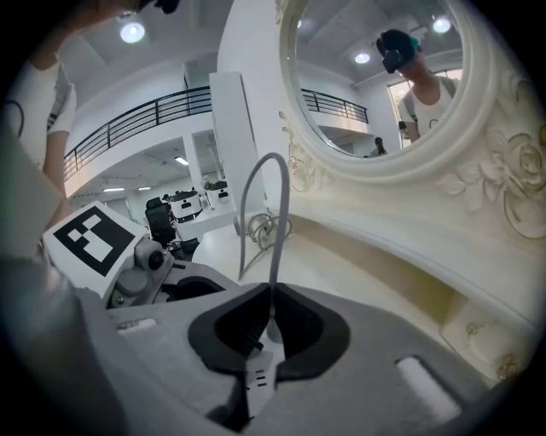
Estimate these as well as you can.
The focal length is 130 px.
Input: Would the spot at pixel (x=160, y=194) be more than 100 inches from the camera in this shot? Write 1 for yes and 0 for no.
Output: 1
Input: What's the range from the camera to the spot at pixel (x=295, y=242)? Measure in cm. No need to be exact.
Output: About 34 centimetres.
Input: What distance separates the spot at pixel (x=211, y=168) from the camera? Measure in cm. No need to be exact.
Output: Depth: 352 centimetres.
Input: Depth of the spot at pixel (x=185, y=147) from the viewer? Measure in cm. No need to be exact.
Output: Roughly 231 centimetres.
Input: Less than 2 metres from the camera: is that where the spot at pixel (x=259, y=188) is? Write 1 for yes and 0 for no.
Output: 1
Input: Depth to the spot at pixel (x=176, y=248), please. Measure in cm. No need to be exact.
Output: About 214 centimetres.
